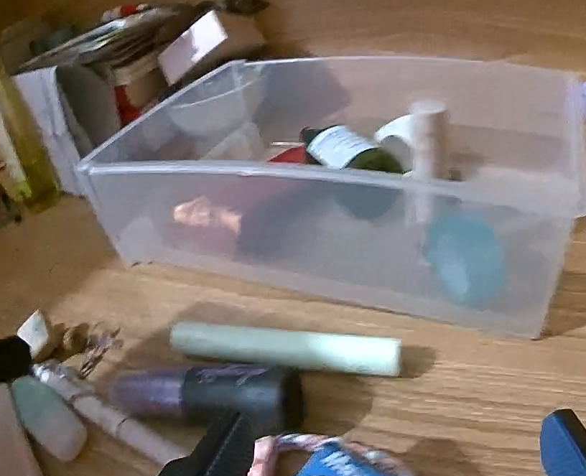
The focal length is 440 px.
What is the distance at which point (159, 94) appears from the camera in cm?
40.1

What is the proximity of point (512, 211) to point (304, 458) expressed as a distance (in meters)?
0.116

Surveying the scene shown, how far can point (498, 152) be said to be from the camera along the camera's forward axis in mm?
276

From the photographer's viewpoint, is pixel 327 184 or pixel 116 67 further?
pixel 116 67

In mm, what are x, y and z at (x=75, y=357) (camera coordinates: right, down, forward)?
(-130, 62, 230)

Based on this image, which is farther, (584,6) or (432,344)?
(584,6)

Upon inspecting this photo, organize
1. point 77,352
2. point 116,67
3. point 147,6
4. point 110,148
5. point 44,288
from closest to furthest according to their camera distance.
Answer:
point 77,352
point 110,148
point 44,288
point 116,67
point 147,6

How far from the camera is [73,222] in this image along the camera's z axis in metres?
0.369

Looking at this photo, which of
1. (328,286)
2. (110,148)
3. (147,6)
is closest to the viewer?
(328,286)

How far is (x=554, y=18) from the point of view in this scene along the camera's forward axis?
0.287 meters

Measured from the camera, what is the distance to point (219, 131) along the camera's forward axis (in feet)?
1.123

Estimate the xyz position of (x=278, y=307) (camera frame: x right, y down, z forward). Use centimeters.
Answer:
(-0.7, 3.4, 22.1)

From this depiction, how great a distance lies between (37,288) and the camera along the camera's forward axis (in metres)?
0.301

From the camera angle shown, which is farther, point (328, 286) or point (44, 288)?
point (44, 288)

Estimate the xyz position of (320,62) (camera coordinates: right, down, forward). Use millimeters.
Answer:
(15, -126, 301)

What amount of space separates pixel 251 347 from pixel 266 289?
0.165 ft

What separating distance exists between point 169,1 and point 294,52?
160 millimetres

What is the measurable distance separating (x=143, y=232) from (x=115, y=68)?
0.673 ft

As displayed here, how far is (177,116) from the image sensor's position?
30.0 cm

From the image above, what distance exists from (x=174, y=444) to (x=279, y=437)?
0.154 feet

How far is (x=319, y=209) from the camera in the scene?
0.577 feet

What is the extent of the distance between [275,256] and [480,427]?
12.0 centimetres

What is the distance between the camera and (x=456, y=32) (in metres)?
0.336
